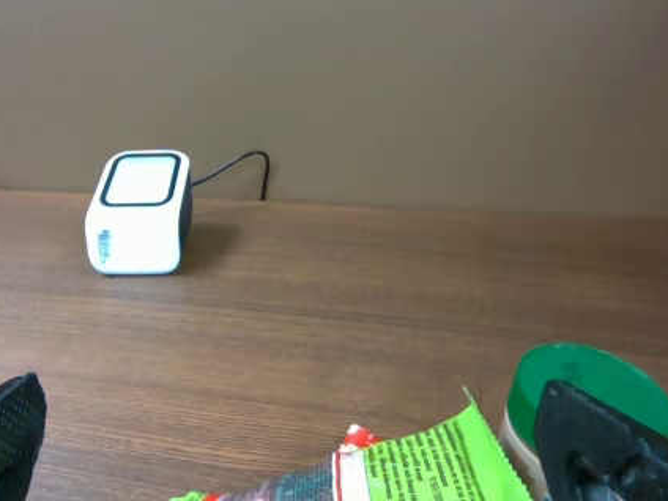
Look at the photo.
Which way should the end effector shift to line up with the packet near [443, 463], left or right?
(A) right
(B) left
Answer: A
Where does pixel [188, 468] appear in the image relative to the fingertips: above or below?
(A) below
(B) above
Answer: A
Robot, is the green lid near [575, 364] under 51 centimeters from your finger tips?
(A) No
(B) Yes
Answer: B
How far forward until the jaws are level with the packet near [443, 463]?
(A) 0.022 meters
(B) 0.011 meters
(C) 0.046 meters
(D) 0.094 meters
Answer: D
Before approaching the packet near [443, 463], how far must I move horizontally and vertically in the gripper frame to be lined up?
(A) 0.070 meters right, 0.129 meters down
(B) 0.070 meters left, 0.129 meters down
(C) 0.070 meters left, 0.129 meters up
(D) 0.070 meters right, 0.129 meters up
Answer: A
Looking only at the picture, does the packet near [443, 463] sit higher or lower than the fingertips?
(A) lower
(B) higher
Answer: A
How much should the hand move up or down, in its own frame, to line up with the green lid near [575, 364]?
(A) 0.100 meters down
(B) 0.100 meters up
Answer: A
